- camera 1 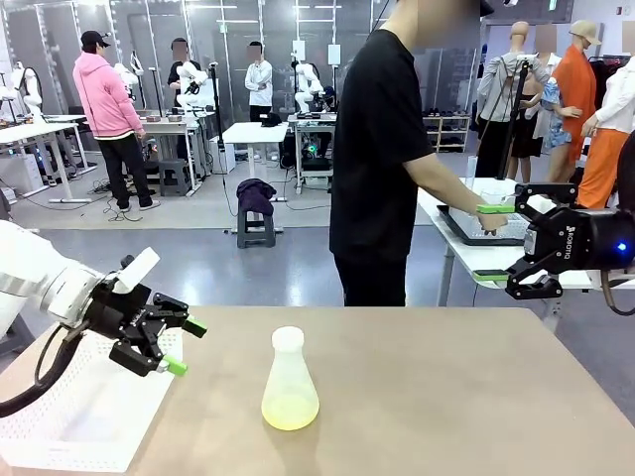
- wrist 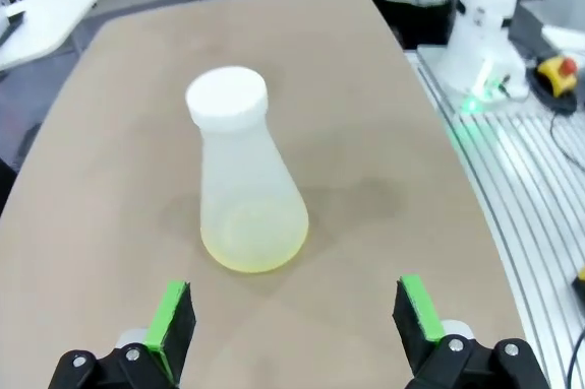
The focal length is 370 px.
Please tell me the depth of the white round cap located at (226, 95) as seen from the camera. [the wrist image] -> 8.7 in
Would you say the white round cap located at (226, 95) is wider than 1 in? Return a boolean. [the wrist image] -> true
